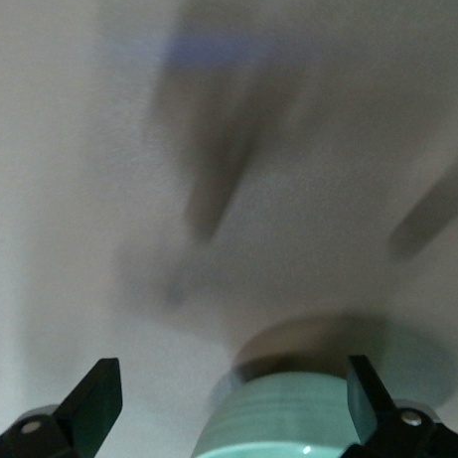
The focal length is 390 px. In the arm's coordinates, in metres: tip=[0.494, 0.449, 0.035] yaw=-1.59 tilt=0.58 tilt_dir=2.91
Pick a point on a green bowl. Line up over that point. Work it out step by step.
Green bowl: at (292, 413)
Where the gripper would land: (248, 290)
Error right in the picture ≈ 0.026 m
Error up in the picture ≈ -0.042 m
Picture right, in the arm's axes = (cos(yaw), sin(yaw)) = (cos(-1.59), sin(-1.59)) = (-0.019, -1.000)
Picture up, in the arm's axes = (-sin(yaw), cos(yaw)) = (1.000, -0.019)
Move = error right × picture right + error up × picture up = 0.026 × (-0.019, -1.000) + (-0.042) × (1.000, -0.019) = (-0.042, -0.025) m
New position = tip + move = (0.494, 0.449) + (-0.042, -0.025) = (0.452, 0.424) m
Distance to move = √((-0.042)² + (-0.025)²) = 0.049 m
Lined up before moving (within 0.02 m)? 0.049 ≥ 0.02, so no
